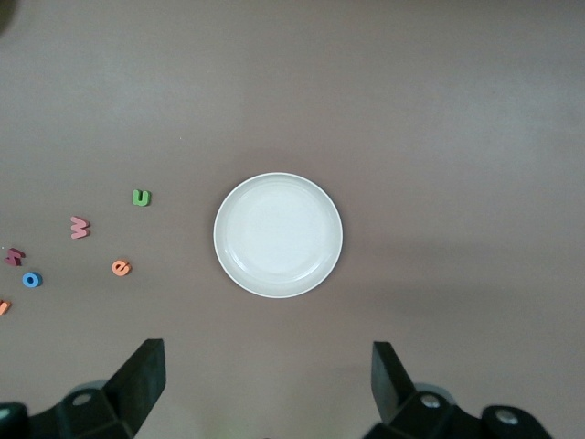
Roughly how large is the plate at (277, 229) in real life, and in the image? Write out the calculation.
True span: about 19.8 cm
Edge pixels: (214, 235), (342, 235)
Apparent span = 342 - 214 = 128 px
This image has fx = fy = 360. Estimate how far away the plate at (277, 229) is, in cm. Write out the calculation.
Distance from the camera = focal length * true span / apparent span = 360 * 19.8 / 128 = 55.7 cm
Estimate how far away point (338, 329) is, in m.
0.60
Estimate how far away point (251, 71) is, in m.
0.53
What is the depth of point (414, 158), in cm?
55.0
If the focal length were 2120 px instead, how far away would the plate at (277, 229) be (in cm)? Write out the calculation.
Distance from the camera = focal length * true span / apparent span = 2120 * 19.8 / 128 = 327.9 cm
